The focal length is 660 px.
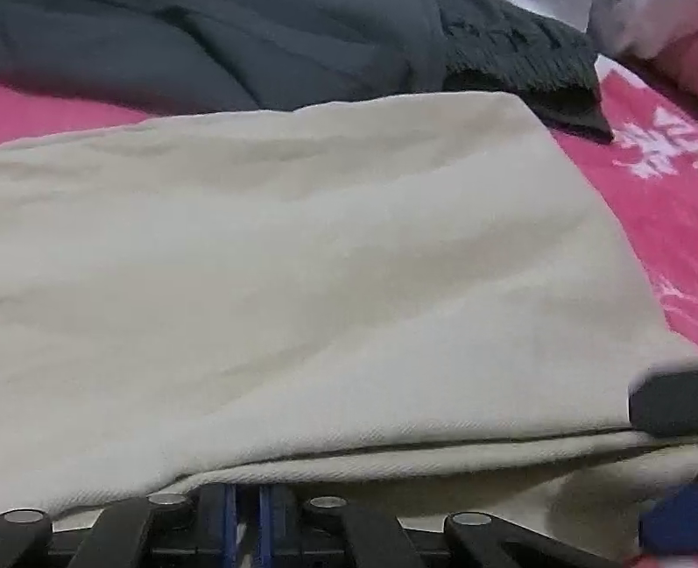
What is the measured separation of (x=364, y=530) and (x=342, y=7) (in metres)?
0.296

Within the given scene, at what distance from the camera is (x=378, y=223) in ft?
0.782

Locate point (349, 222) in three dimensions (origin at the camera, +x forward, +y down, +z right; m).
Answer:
(0.237, -0.022, 0.001)

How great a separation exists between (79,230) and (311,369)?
0.098 metres

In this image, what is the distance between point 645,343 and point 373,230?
113mm

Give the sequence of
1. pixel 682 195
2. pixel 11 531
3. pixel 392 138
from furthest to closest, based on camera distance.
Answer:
pixel 682 195 → pixel 392 138 → pixel 11 531

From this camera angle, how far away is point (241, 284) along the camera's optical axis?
20.5 cm

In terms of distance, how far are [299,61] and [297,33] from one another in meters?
0.023

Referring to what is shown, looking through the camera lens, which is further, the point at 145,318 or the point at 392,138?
the point at 392,138

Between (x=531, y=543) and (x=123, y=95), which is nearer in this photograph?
(x=531, y=543)

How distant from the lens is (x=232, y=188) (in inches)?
9.68

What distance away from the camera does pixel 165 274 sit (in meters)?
0.201

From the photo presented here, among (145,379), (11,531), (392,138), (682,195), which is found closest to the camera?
(11,531)

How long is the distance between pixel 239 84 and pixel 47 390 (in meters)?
0.201

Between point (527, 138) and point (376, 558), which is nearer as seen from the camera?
point (376, 558)

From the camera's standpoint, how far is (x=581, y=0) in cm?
44.3

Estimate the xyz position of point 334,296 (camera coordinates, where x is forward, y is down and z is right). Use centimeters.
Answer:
(20.9, 0.4, -0.4)

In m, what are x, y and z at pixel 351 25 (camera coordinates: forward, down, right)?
(0.320, -0.133, 0.005)

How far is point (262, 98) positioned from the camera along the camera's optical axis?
11.87 inches

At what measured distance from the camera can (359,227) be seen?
0.772ft

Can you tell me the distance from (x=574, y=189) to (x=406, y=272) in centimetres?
11.2

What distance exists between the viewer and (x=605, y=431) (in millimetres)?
160

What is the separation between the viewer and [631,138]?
392 mm
